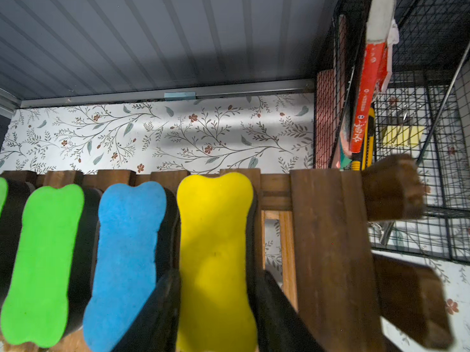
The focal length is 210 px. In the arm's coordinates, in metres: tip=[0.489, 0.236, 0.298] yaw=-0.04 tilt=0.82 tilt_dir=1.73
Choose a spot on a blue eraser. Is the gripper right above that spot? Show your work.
Blue eraser: pixel (132, 207)
Spot straight below the gripper: (220, 281)
Offset right in the image ~ -0.044 m
Offset up in the image ~ 0.030 m
Image right, in the arm's axes = (cos(yaw), sin(yaw)) = (cos(-0.04), sin(-0.04)) = (0.999, -0.040)
Image up, in the arm's axes = (-sin(yaw), cos(yaw)) = (0.040, 0.999)
Move = offset right * image right + offset up * image up = -0.044 * (0.999, -0.040) + 0.030 * (0.040, 0.999) = (-0.043, 0.032) m
New position = tip + move = (0.489, 0.236) + (-0.043, 0.032) = (0.446, 0.268) m
Distance to move = sqrt((-0.043)**2 + 0.032**2) = 0.054 m
Lined up (within 0.02 m)? 0.054 >= 0.02, so no
